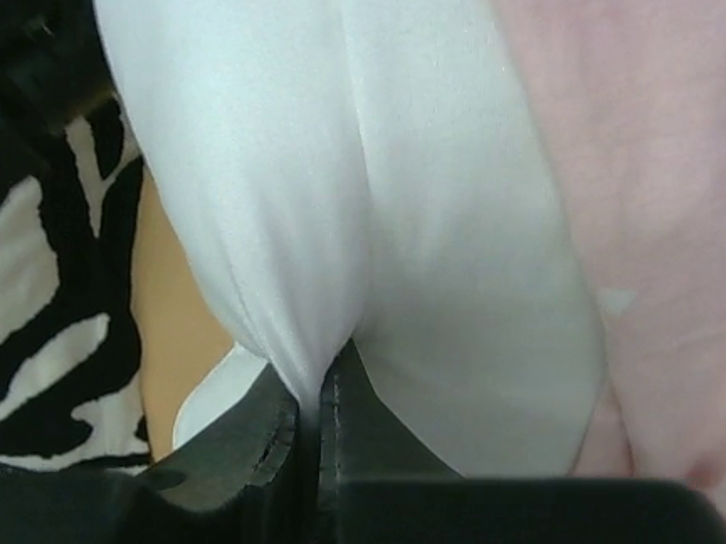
[request] What is the depth value of the spot at (42, 460), in cm? A rough figure will do. Digits only.
[reply] 51
[request] What's the distance to the spot at (63, 205) from the camera position, in cm? A rough figure will do. Digits only.
[reply] 52
[request] Quick one: depth of the spot at (108, 462), in cm? A rough figure will do. Digits only.
[reply] 53
[request] Checking: how far is the spot at (39, 309) from my camera right now, in cm? A rough figure will do. Digits only.
[reply] 51
[request] how far apart the spot at (63, 205) and the spot at (247, 452)
I need it in cm. A rough figure will do. Digits only.
[reply] 50
[request] Which is nearer in depth, the spot at (94, 242) or the spot at (247, 452)?
[reply] spot at (247, 452)
[request] What is the distance between the spot at (338, 415) and the spot at (94, 242), measured point to point, in cm? A rough figure will do. Digits only.
[reply] 50
[request] Let me know the depth of the spot at (338, 415). I need it in cm. A rough figure will do. Digits only.
[reply] 10
